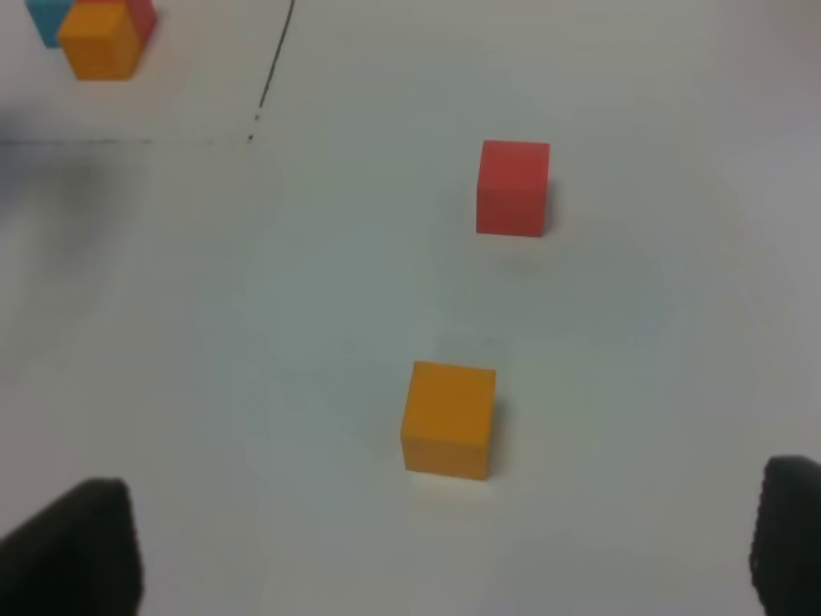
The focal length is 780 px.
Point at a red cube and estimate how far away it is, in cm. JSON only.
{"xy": [513, 189], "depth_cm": 44.5}
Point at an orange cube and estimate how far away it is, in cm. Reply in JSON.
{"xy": [448, 419], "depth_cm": 35.6}
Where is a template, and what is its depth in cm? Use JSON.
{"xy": [96, 31], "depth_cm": 54.0}
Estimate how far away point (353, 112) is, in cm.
54.7
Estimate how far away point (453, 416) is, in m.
0.357
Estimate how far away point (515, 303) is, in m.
0.444
